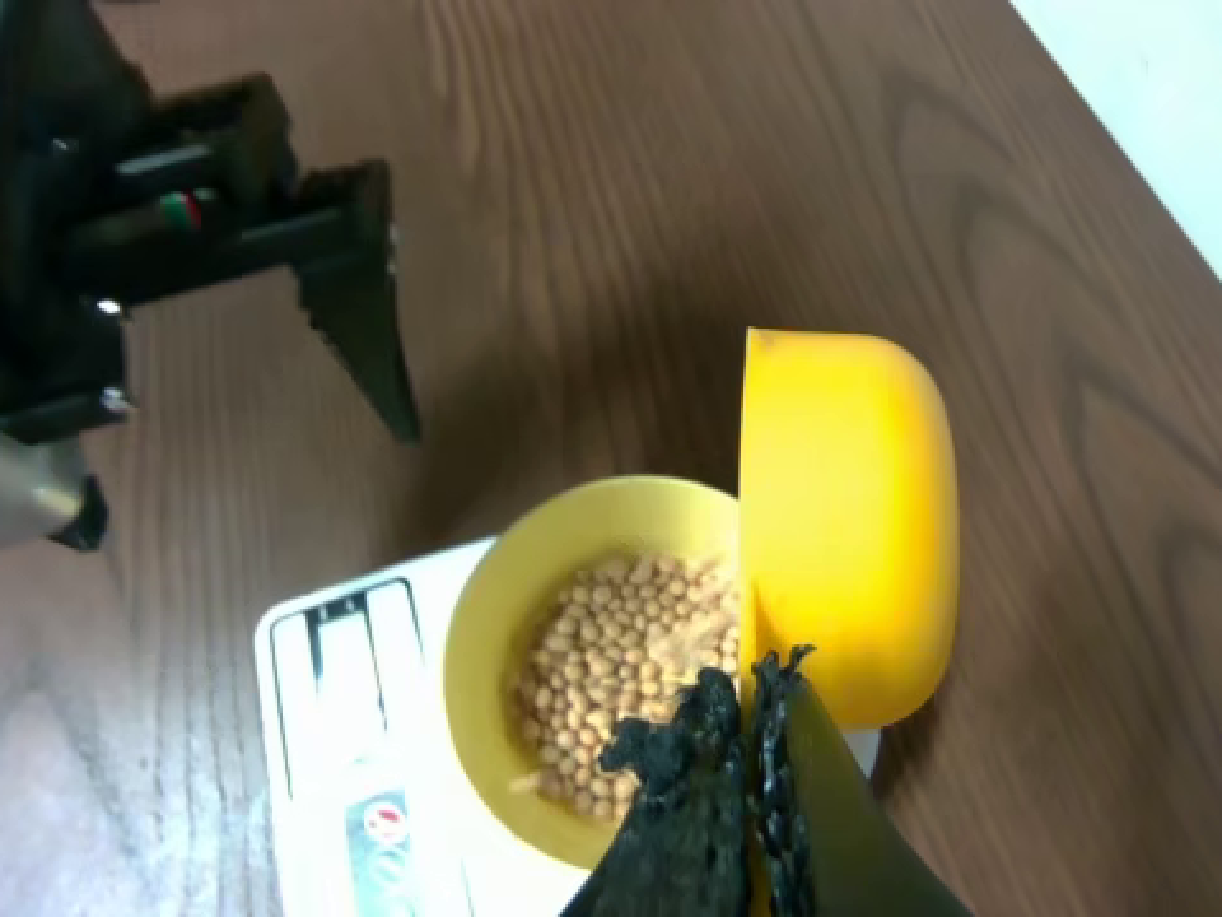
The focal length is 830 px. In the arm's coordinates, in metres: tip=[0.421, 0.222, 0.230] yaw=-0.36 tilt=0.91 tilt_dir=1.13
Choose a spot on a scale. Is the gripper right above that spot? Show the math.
Scale: pixel (393, 849)
Going straight down, the gripper lands at: (657, 844)
Offset right in the picture ≈ -0.090 m
Offset up in the picture ≈ -0.004 m
Picture right, in the arm's axes = (cos(yaw), sin(yaw)) = (cos(-0.36), sin(-0.36)) = (0.936, -0.352)
Picture up, in the arm's axes = (-sin(yaw), cos(yaw)) = (0.352, 0.936)
Move = offset right · picture right + offset up · picture up = -0.090 · (0.936, -0.352) + (-0.004) · (0.352, 0.936) = (-0.086, 0.028) m
Goal = tip + move = (0.421, 0.222) + (-0.086, 0.028) = (0.335, 0.250) m
Length of the move = √((-0.086)² + 0.028²) = 0.090 m
Lined up (within 0.02 m)? 0.090 ≥ 0.02, so no
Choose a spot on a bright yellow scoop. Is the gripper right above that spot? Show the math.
Bright yellow scoop: pixel (846, 487)
Going straight down, the gripper lands at: (657, 844)
Offset right in the picture ≈ 0.016 m
Offset up in the picture ≈ 0.036 m
Picture right, in the arm's axes = (cos(yaw), sin(yaw)) = (cos(-0.36), sin(-0.36)) = (0.936, -0.352)
Picture up, in the arm's axes = (-sin(yaw), cos(yaw)) = (0.352, 0.936)
Move = offset right · picture right + offset up · picture up = 0.016 · (0.936, -0.352) + 0.036 · (0.352, 0.936) = (0.028, 0.028) m
Goal = tip + move = (0.421, 0.222) + (0.028, 0.028) = (0.449, 0.250) m
Length of the move = √(0.028² + 0.028²) = 0.040 m
Lined up (within 0.02 m)? 0.040 ≥ 0.02, so no
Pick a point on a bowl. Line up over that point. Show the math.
Bowl: pixel (637, 513)
Going straight down, the gripper lands at: (657, 844)
Offset right in the picture ≈ -0.014 m
Offset up in the picture ≈ 0.099 m
Picture right, in the arm's axes = (cos(yaw), sin(yaw)) = (cos(-0.36), sin(-0.36)) = (0.936, -0.352)
Picture up, in the arm's axes = (-sin(yaw), cos(yaw)) = (0.352, 0.936)
Move = offset right · picture right + offset up · picture up = -0.014 · (0.936, -0.352) + 0.099 · (0.352, 0.936) = (0.022, 0.098) m
Goal = tip + move = (0.421, 0.222) + (0.022, 0.098) = (0.443, 0.320) m
Length of the move = √(0.022² + 0.098²) = 0.100 m
Lined up before the move (within 0.02 m)? 0.100 ≥ 0.02, so no
